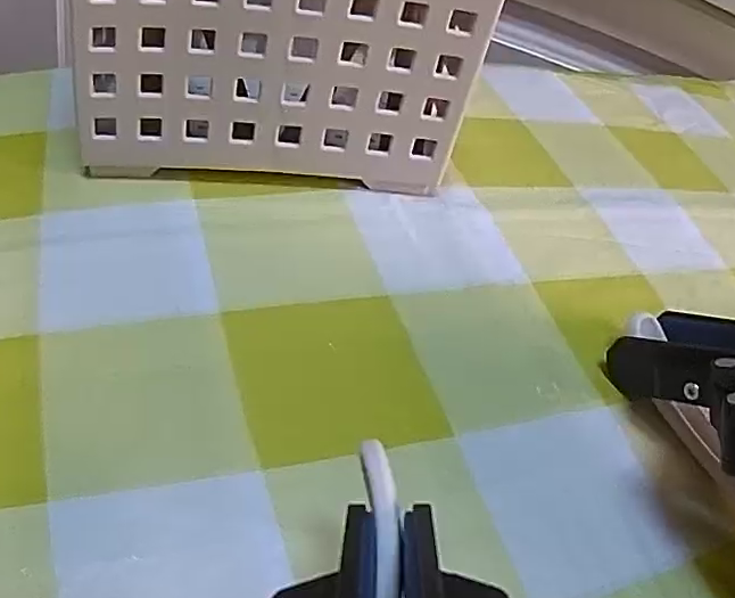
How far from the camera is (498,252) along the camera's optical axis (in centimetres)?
26.1

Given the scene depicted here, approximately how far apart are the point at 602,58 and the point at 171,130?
426mm

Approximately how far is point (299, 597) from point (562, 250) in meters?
0.209

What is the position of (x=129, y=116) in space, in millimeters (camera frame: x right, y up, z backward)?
(-84, 65, -233)

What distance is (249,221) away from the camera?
24.7 cm

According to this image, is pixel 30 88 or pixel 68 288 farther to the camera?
pixel 30 88

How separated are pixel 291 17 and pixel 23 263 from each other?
11.9 centimetres

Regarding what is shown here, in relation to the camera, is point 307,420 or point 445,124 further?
point 445,124

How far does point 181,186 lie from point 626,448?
0.181 meters

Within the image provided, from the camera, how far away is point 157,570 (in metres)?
0.152

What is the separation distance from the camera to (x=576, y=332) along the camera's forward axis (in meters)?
0.238

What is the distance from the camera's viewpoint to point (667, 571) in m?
0.175

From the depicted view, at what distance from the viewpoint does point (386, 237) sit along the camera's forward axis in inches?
10.02

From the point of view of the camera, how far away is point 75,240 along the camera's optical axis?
224 mm

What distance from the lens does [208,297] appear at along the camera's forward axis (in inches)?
8.55

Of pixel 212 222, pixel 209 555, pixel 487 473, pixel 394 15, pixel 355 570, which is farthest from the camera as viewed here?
pixel 212 222

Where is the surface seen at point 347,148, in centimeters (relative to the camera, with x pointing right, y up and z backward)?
(-0.7, 5.6, -25.5)

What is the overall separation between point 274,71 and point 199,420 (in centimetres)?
12.0

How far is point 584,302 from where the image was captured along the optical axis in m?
0.252

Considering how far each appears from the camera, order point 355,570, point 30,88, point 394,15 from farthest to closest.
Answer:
point 30,88 → point 394,15 → point 355,570

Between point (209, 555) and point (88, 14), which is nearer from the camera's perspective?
point (209, 555)

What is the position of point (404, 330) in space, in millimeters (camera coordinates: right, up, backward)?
(12, -10, -223)

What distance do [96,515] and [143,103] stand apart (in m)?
0.141
